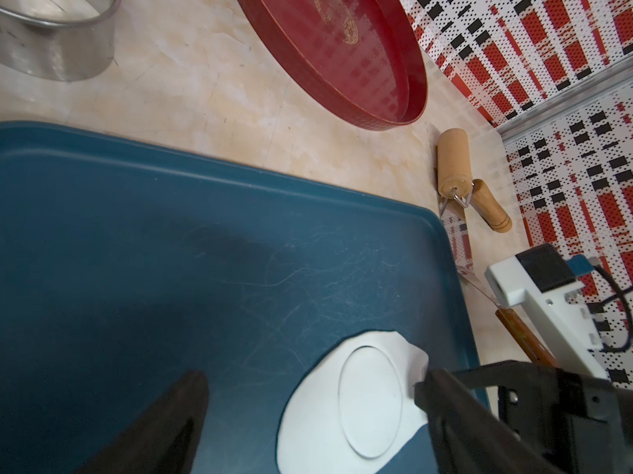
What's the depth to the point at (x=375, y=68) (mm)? 348 mm from the camera.
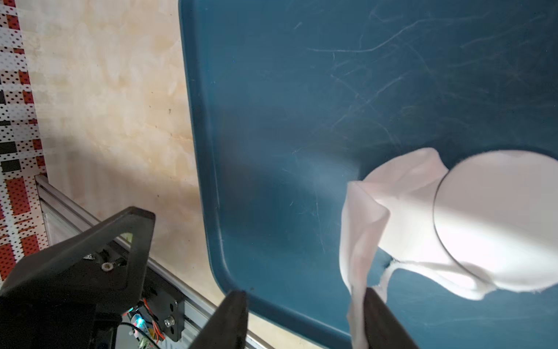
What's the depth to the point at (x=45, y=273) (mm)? 147 mm from the camera.
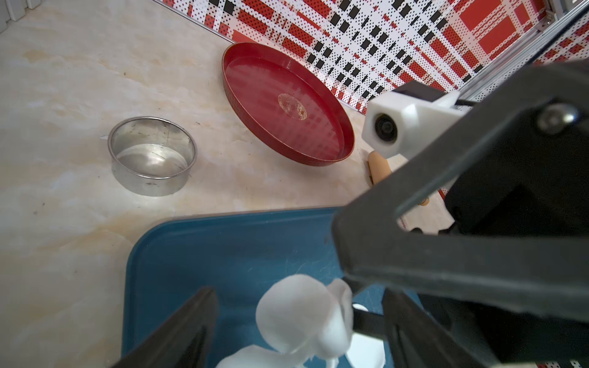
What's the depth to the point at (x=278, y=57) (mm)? 485 mm from the camera.
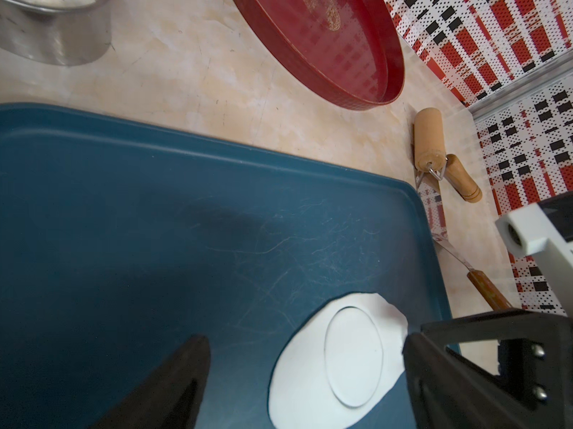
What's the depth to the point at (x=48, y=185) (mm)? 121 mm from the camera.
